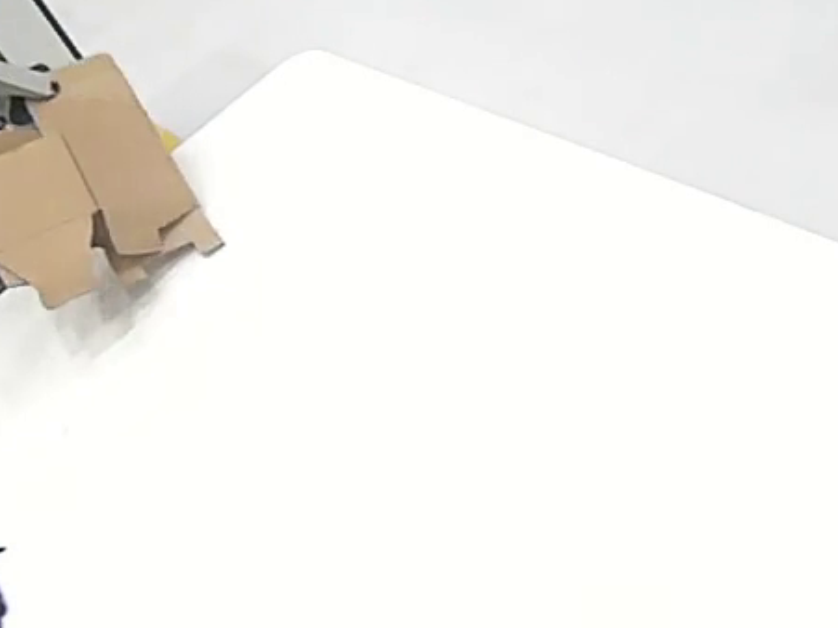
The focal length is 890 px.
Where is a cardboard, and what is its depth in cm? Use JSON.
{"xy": [69, 188], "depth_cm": 63.3}
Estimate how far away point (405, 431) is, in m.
0.445
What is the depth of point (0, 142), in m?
0.664
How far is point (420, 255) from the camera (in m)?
0.524
